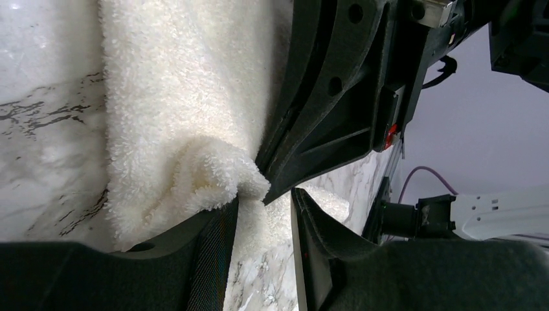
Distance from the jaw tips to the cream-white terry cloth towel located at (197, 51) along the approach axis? 2.8cm
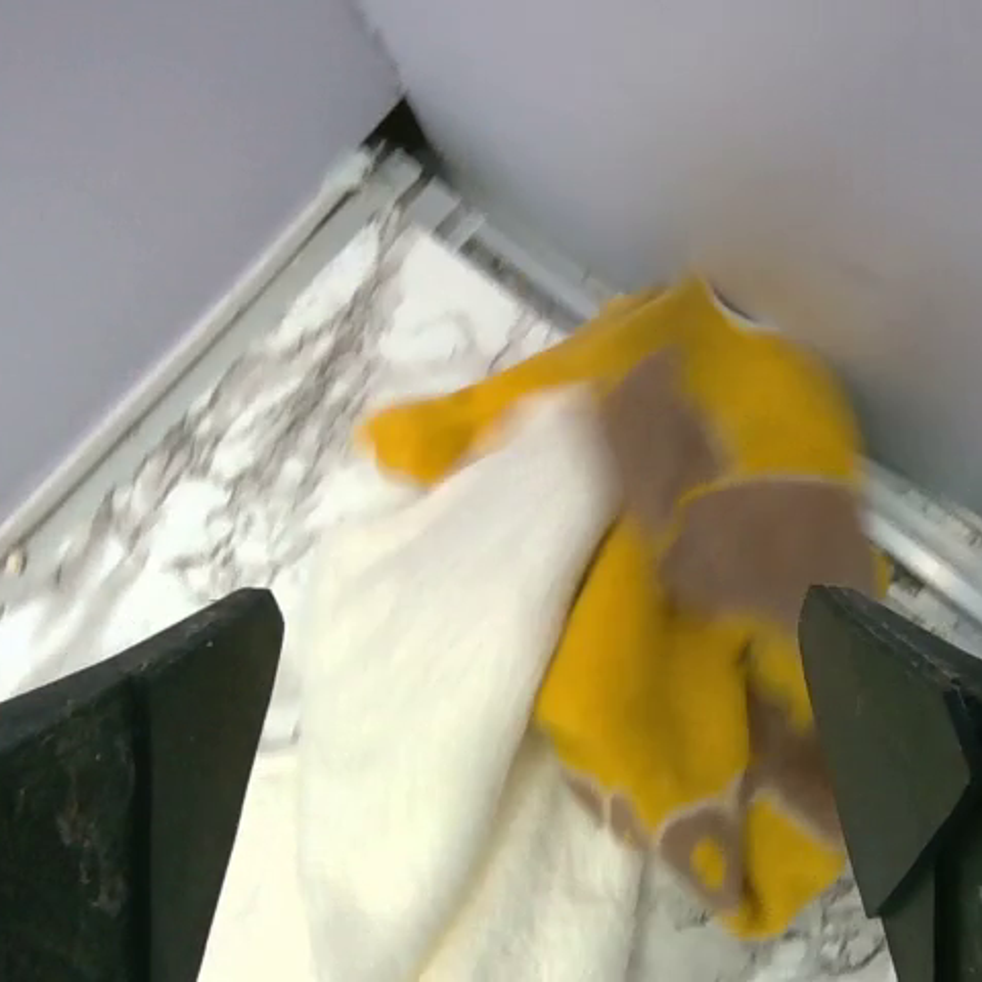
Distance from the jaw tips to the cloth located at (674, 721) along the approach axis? 4.5cm
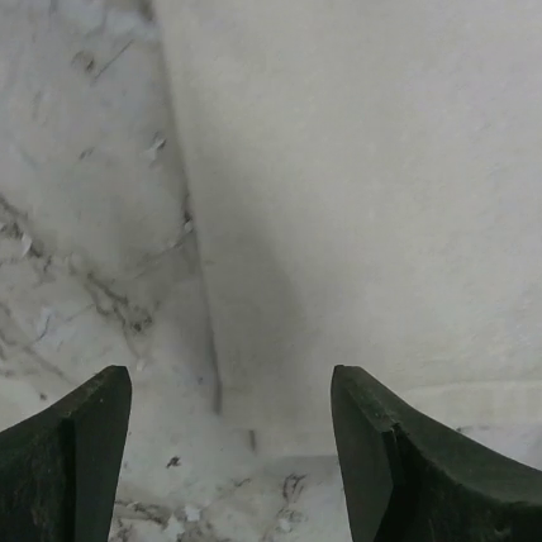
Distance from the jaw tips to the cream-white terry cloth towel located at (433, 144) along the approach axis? 6.7cm
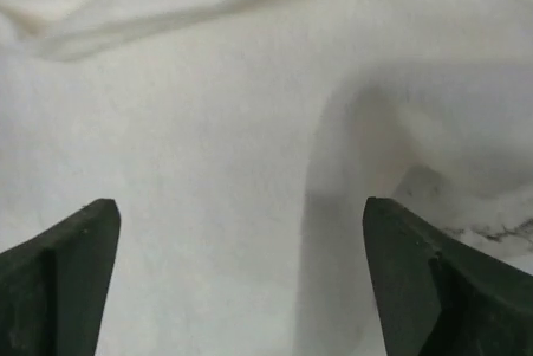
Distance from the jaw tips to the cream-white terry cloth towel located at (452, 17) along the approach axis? 8.5cm
